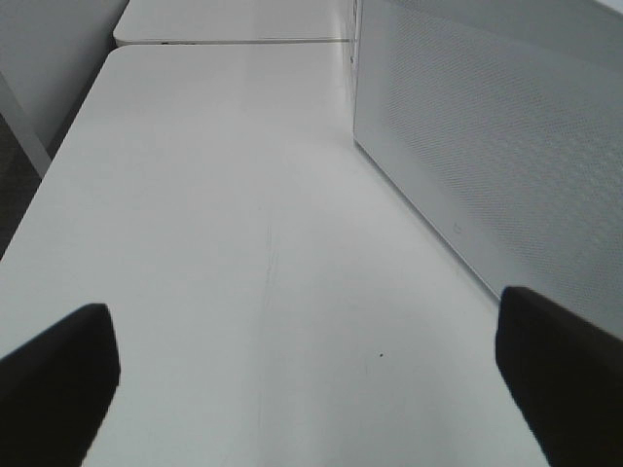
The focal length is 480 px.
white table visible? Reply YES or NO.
YES
